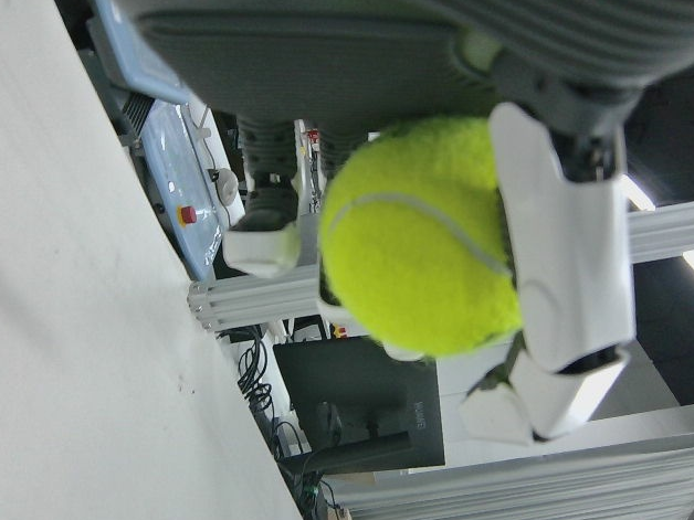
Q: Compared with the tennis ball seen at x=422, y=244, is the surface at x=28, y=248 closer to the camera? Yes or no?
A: no
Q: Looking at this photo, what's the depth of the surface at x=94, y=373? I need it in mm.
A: 407
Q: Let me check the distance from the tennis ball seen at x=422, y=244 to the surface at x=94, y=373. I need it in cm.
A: 38.8
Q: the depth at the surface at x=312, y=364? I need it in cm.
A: 105.0
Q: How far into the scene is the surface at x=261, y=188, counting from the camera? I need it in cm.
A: 15.2
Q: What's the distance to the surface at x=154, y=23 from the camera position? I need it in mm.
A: 82
